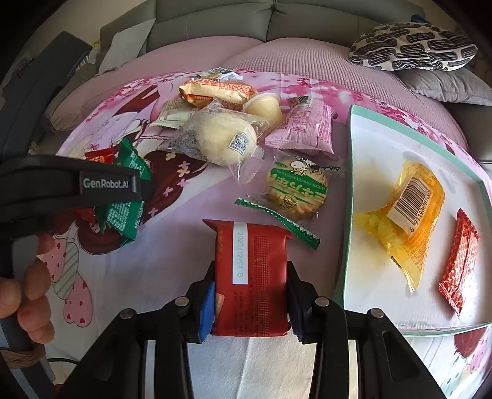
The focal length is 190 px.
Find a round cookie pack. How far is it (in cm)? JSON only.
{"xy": [295, 190], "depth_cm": 13.3}
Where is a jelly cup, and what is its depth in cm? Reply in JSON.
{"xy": [264, 107], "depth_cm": 17.7}
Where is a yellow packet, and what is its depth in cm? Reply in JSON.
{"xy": [403, 215], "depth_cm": 9.5}
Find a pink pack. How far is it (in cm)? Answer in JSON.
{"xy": [304, 129], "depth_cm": 14.7}
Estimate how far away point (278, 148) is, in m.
0.16
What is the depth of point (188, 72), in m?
0.32
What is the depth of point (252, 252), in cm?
10.2
